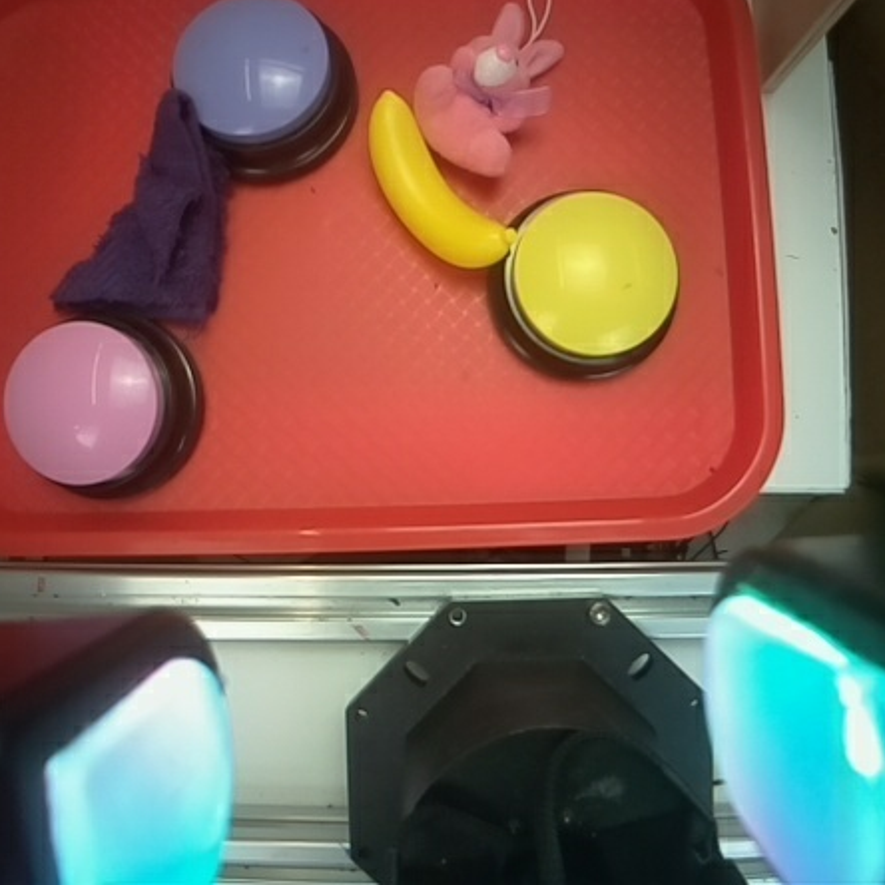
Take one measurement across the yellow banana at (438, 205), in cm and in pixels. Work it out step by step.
True size ≈ 8.2 cm
Opposite edges: (369, 122), (490, 266)
Size in pixels = √((490 - 369)² + (266 - 122)²) = 188 px
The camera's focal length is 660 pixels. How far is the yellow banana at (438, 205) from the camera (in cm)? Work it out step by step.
Distance = focal length · true size / size in pixels = 660 · 8.2 / 188 = 28.8 cm
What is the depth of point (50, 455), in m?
0.270
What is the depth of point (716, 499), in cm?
29.4
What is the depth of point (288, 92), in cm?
27.4
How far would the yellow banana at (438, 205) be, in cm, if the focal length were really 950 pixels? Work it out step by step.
Distance = focal length · true size / size in pixels = 950 · 8.2 / 188 = 41.4 cm
